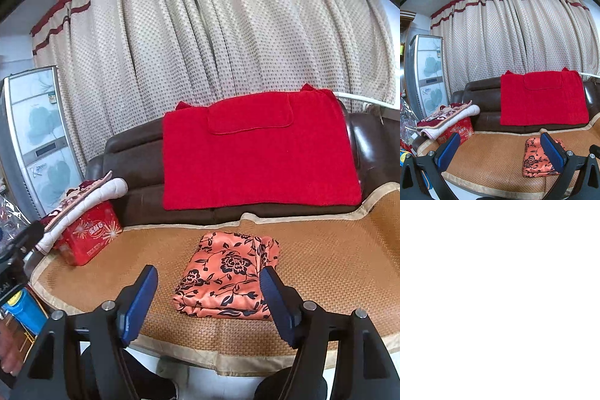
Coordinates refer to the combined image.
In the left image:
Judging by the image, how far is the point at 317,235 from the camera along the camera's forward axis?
506 mm

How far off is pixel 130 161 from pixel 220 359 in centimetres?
94.1

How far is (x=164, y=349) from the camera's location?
331 mm

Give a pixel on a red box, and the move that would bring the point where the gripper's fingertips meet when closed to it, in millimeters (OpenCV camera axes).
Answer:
(89, 237), offset (-466, 102, 539)

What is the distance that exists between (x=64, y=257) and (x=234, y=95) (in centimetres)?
113.1

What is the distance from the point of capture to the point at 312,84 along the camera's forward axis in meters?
0.687

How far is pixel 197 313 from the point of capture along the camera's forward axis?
349 millimetres

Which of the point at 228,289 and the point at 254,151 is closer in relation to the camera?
the point at 228,289

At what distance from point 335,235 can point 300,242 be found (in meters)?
0.129

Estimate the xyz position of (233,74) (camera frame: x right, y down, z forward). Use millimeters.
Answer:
(165, -655, 794)

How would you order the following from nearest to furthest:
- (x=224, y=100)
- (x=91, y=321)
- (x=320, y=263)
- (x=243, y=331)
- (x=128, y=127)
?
(x=91, y=321) < (x=243, y=331) < (x=320, y=263) < (x=224, y=100) < (x=128, y=127)

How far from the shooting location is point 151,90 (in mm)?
944

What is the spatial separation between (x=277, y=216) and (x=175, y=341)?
566 mm

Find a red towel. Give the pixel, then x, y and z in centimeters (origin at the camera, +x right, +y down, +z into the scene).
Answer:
[258,154], at (22.9, -18.1, 69.2)

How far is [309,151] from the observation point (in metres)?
0.608

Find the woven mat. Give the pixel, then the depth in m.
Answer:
(341,262), 0.384 m

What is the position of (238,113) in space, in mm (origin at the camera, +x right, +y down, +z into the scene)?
(156, -367, 712)

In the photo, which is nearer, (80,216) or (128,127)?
(80,216)

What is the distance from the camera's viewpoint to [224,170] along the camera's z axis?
746 mm

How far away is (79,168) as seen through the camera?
1.240 meters
